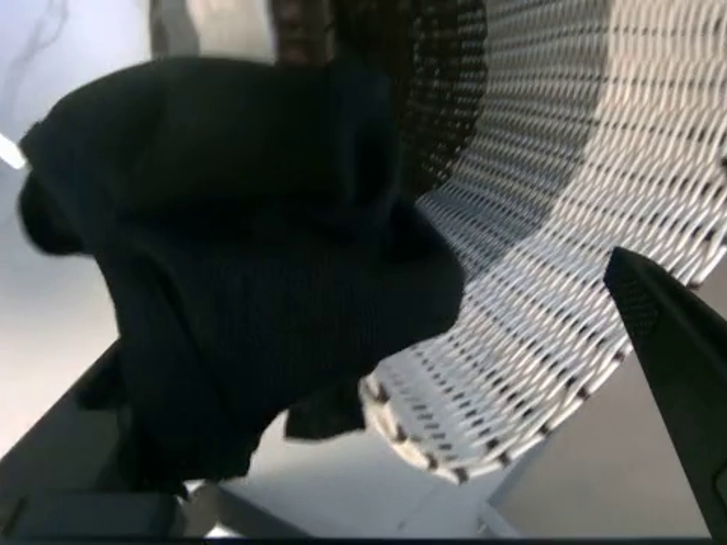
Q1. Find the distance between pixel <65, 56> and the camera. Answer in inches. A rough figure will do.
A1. ~22 in.

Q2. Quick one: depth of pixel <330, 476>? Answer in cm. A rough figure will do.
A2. ~95 cm.

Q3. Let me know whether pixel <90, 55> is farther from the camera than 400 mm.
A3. Yes.

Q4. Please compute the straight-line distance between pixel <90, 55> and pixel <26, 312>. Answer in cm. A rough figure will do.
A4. ~33 cm.

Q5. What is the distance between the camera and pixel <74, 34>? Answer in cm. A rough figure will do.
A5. ~55 cm.

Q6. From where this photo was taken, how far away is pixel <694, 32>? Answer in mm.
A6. ~366 mm.

